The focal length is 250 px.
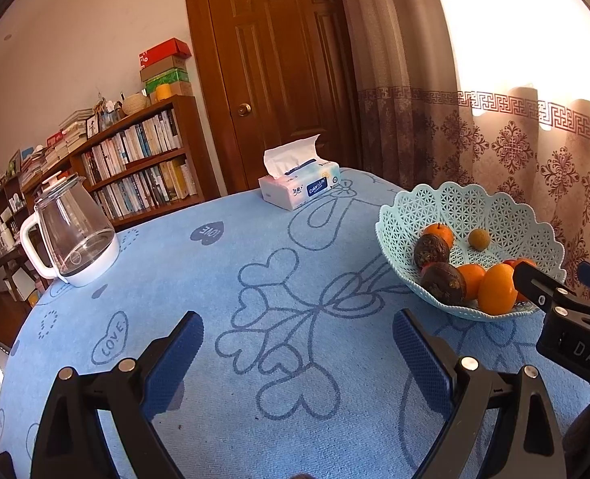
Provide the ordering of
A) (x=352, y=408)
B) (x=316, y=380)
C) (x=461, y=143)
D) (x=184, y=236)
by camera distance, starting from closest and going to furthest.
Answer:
(x=352, y=408) < (x=316, y=380) < (x=184, y=236) < (x=461, y=143)

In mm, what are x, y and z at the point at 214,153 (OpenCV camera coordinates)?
(-452, -481, 1286)

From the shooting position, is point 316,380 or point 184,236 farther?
point 184,236

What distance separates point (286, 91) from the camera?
113.4 cm

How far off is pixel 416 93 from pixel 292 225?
786mm

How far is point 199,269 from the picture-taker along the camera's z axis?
1.037 feet

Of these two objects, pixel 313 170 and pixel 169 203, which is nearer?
pixel 313 170

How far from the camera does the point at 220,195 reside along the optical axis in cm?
139.8

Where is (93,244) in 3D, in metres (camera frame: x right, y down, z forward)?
(-0.364, 0.008, 0.340)

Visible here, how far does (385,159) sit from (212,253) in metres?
0.849

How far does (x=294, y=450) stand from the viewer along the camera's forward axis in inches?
4.78

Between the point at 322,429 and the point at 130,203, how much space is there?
4.948ft

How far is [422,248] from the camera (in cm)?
22.8

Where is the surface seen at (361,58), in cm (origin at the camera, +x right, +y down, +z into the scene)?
(27.8, -77.1, 82.6)

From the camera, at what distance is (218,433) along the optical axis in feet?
0.447

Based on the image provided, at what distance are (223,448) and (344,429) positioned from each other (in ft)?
0.286

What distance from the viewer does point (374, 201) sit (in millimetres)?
390

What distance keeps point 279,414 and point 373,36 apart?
1.100 m

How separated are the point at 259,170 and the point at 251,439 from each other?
133.5 centimetres

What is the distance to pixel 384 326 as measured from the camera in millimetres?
198

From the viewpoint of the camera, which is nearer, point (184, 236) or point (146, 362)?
point (146, 362)

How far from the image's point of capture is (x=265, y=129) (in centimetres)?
123.4

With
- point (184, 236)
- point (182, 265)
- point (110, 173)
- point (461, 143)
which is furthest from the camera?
point (110, 173)
